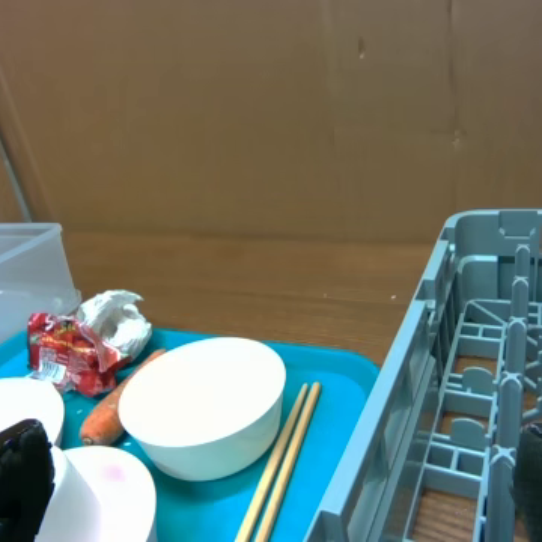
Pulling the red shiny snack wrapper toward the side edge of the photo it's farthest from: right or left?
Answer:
Right.
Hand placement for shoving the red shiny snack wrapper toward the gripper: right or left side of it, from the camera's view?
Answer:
Left.
